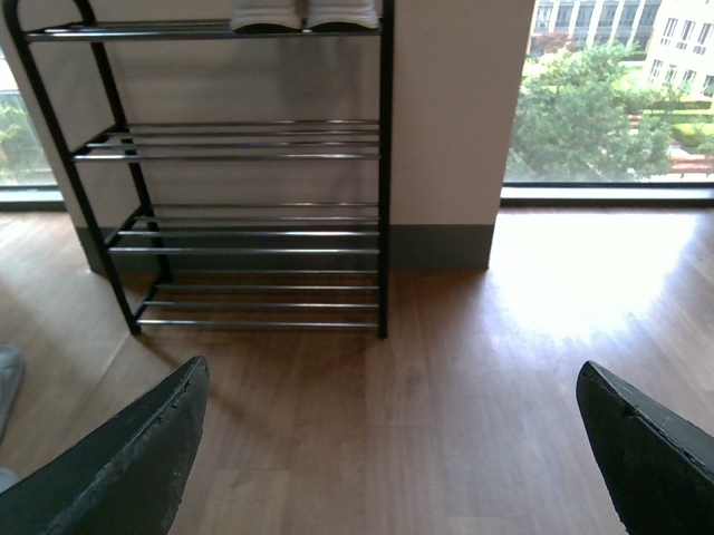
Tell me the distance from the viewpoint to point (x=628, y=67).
1174 mm
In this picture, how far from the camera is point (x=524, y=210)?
1253 mm
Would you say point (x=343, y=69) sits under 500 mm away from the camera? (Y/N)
N
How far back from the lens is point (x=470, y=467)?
622 mm
